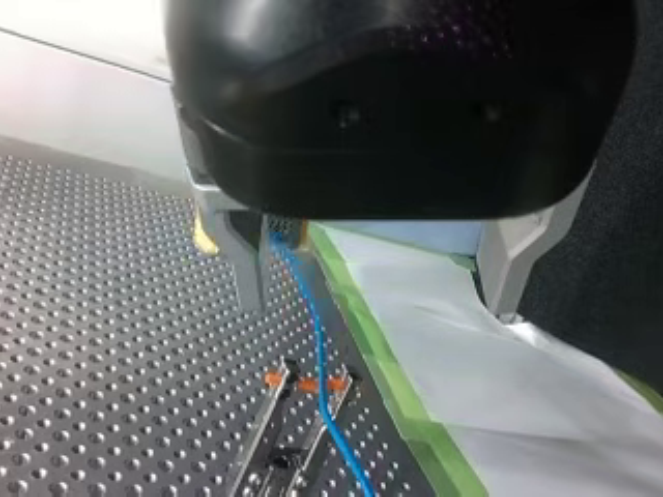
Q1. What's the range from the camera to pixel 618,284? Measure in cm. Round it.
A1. 82 centimetres

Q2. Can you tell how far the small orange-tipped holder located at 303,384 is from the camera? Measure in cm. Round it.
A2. 22 centimetres

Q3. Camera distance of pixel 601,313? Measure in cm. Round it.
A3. 83 centimetres

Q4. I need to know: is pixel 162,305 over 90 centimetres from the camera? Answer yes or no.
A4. No

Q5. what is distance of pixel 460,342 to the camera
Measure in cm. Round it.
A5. 73 centimetres

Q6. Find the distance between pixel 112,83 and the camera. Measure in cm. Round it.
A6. 116 centimetres

